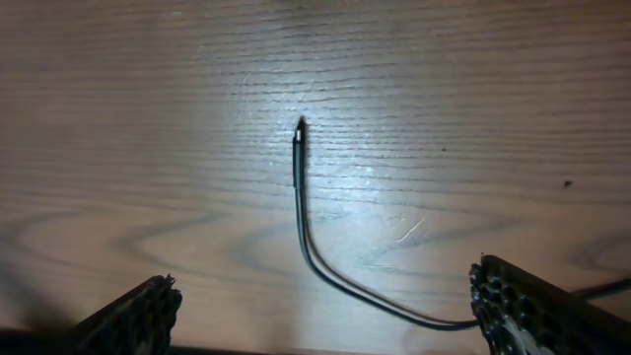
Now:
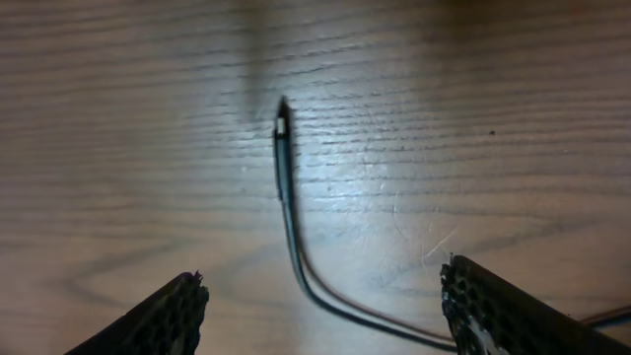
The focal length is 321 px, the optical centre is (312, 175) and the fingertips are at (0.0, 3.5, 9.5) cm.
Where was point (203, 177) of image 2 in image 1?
[239, 168]
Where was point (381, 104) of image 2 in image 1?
[367, 124]
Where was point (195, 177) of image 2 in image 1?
[234, 166]
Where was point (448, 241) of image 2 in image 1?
[416, 228]
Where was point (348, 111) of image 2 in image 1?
[345, 128]
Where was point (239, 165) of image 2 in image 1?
[267, 160]
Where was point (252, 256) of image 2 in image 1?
[269, 231]
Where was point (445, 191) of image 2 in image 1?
[413, 190]
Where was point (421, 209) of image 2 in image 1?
[396, 202]
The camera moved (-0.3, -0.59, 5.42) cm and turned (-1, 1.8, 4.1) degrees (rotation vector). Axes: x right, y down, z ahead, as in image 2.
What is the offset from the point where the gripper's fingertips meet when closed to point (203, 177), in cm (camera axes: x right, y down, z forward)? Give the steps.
Same point in image 1: (239, 168)
Lens distortion: small
With the camera's turn undone = (239, 168) rotated by (1, -1.8, -4.1) degrees = (228, 168)
Disparity in x = 228 - 203 = 25 px
Pixels from centre = 228 - 312 = -84 px
Depth = (focal length × move right - pixels from centre × move ahead) / disparity = (321 × (-0.3) - (-84) × 5.42) / 25 = (-96.3 - (-455.28)) / 25 = 358.98 / 25 = 14.4 cm
Right of the camera = (x - centre x) × depth / focal length = (203 - 312) × 14.4 / 321 = -4.9 cm
Down from the camera = (y - centre y) × depth / focal length = (177 - 175) × 14.4 / 321 = 0.1 cm
Offset = (right, down, depth) - fingertips = (-4.9, 0.1, 14.4) - (0.0, 3.5, 9.5) = (-4.9, -3.4, 4.9) cm
Between the fingers? no
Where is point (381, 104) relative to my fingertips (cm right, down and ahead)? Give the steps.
Same point in image 1: (367, 124)
Lens distortion: small
With the camera's turn undone = (367, 124) rotated by (1, -1.8, -4.1) degrees = (353, 115)
Disparity in x = 353 - 381 = -28 px
Pixels from centre = 353 - 312 = 41 px
Depth = (focal length × move right - pixels from centre × move ahead) / disparity = (321 × (-0.3) - 41 × 5.42) / (-28) = (-96.3 - 222.22) / (-28) = -318.52 / (-28) = 11.4 cm
Right of the camera = (x - centre x) × depth / focal length = (381 - 312) × 11.4 / 321 = 2.5 cm
Down from the camera = (y - centre y) × depth / focal length = (104 - 175) × 11.4 / 321 = -2.5 cm
Offset = (right, down, depth) - fingertips = (2.5, -2.5, 11.4) - (0.0, 3.5, 9.5) = (2.5, -6.0, 1.9) cm
Between the fingers? no
